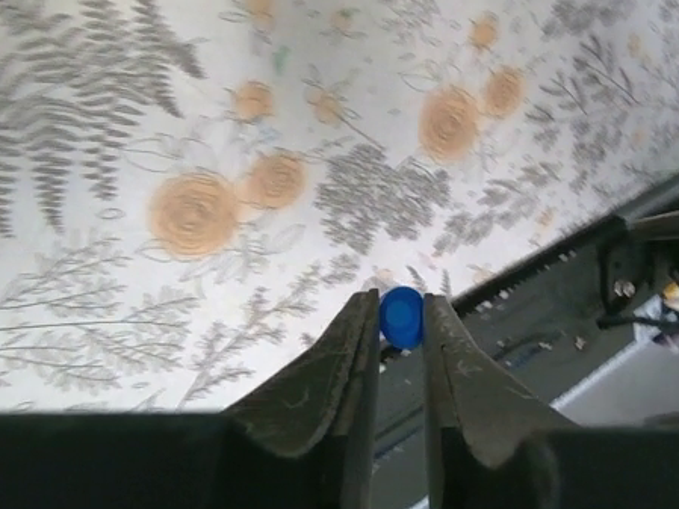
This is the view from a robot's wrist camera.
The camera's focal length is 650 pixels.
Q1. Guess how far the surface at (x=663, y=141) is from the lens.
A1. About 46cm

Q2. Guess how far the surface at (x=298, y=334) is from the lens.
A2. About 35cm

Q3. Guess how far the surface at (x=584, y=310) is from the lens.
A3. About 47cm

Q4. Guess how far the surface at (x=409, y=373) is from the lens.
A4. About 40cm

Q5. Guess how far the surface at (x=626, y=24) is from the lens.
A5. About 40cm

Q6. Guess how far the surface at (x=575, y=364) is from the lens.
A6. About 48cm

